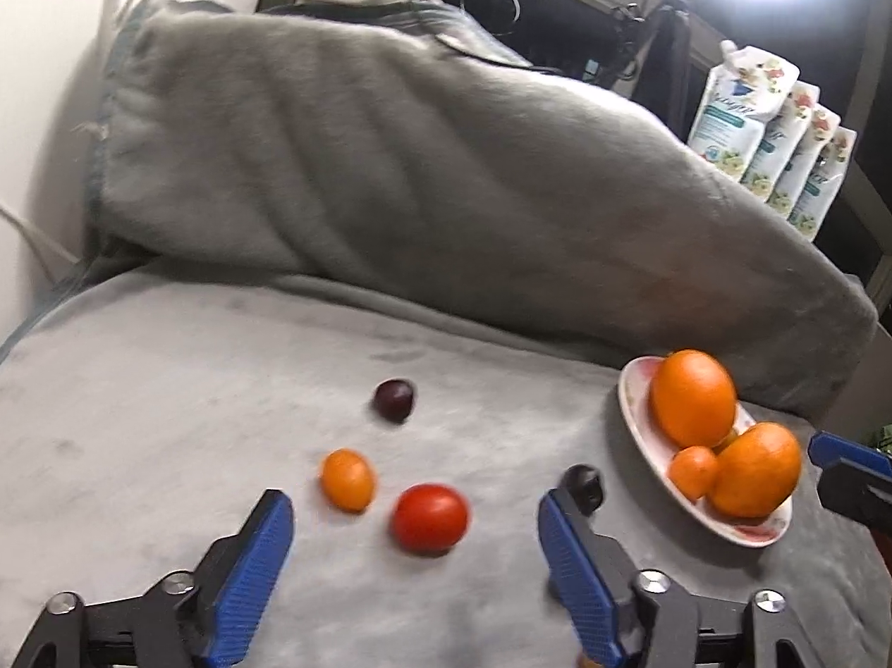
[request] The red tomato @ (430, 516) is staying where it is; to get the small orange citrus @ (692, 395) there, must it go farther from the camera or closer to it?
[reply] closer
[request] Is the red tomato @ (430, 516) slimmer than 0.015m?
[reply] no
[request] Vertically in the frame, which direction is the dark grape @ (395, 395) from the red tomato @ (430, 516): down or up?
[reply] up
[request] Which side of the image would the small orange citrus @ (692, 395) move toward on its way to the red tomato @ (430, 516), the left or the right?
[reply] left
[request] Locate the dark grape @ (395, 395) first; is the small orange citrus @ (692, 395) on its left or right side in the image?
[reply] right
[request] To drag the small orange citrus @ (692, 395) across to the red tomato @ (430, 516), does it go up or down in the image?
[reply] down
